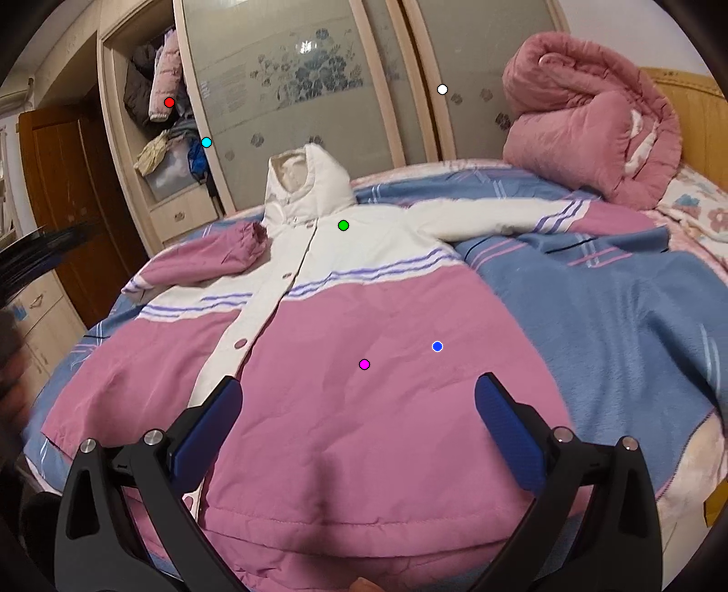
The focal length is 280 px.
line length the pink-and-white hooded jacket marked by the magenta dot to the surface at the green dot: 36.5 centimeters.
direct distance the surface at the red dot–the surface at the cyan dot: 35.8 centimeters.
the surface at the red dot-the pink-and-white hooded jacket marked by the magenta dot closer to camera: The pink-and-white hooded jacket marked by the magenta dot.
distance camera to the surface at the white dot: 88.2 centimeters.
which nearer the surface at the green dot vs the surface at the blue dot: The surface at the blue dot.
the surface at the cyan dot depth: 97.0 centimeters.
